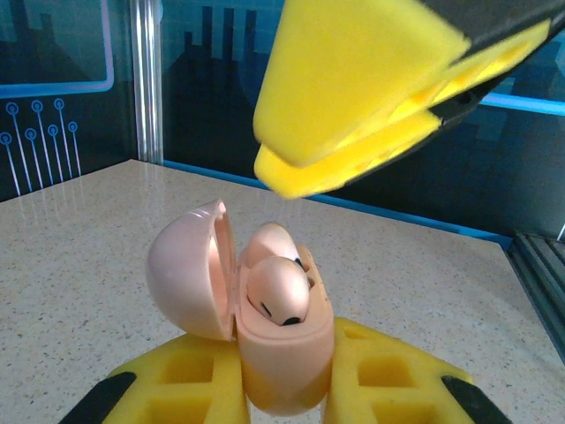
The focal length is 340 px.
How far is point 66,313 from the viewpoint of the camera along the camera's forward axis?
0.310 m

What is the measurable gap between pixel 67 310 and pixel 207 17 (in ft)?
1.789

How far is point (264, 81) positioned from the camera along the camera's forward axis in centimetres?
7.2

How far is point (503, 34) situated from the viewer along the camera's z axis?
0.059 metres

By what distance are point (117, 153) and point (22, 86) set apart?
8.32 inches

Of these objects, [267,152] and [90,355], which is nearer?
[267,152]

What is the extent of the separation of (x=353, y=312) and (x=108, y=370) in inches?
8.98

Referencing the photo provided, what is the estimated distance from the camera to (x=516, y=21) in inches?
2.26

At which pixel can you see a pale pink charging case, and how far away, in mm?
(288, 353), 62 mm

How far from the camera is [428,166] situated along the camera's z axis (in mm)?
589

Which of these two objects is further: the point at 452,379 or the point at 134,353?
the point at 134,353

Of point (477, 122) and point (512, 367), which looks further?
point (477, 122)

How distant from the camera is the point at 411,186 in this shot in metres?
0.610

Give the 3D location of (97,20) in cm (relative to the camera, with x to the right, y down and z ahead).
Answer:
(-31.2, -32.2, 57.4)

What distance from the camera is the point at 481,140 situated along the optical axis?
54.8cm

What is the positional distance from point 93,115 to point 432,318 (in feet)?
2.040

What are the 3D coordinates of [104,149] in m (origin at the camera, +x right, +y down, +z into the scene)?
(-0.338, -0.117, 0.650)

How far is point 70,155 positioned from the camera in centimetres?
58.0
